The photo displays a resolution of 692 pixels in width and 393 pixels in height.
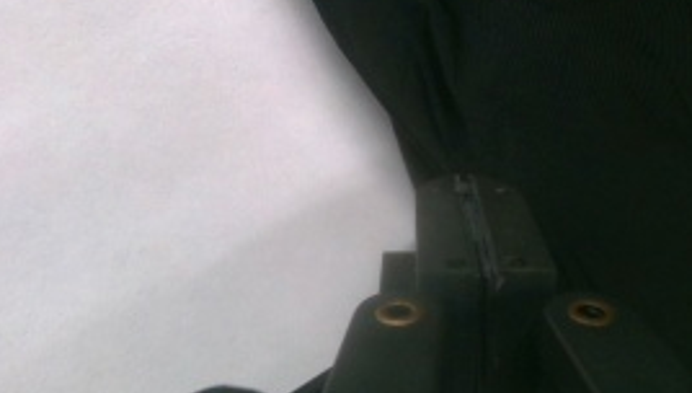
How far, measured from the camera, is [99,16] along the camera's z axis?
0.13m

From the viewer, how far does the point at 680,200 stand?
115mm

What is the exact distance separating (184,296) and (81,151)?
3.6 centimetres

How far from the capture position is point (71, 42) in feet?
0.41

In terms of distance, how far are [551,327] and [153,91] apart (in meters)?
0.09

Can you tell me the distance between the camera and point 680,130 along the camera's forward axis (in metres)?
0.12

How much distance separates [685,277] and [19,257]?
0.13 metres

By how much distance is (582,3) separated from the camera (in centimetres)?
13.4

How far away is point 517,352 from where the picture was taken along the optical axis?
2.96 inches

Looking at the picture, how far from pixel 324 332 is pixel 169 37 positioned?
0.236 ft

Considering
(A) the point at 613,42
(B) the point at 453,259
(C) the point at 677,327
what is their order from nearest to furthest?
(B) the point at 453,259 → (C) the point at 677,327 → (A) the point at 613,42

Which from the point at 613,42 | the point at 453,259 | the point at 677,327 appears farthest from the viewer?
the point at 613,42

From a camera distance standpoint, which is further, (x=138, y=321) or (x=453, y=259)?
(x=138, y=321)

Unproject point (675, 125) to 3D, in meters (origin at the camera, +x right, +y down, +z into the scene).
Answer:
(0.078, -0.017, 0.125)

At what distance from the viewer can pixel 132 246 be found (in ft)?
0.37

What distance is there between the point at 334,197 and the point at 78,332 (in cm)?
5.3

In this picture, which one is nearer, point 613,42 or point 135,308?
point 135,308

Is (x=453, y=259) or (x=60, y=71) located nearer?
(x=453, y=259)

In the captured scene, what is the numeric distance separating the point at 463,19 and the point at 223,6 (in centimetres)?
5.5

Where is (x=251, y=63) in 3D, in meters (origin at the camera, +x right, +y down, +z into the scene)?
(-0.020, -0.030, 0.127)

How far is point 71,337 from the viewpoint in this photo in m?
0.11

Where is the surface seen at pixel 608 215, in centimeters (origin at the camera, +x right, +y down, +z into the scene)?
(5.4, 0.4, 10.9)

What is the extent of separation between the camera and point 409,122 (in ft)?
0.35
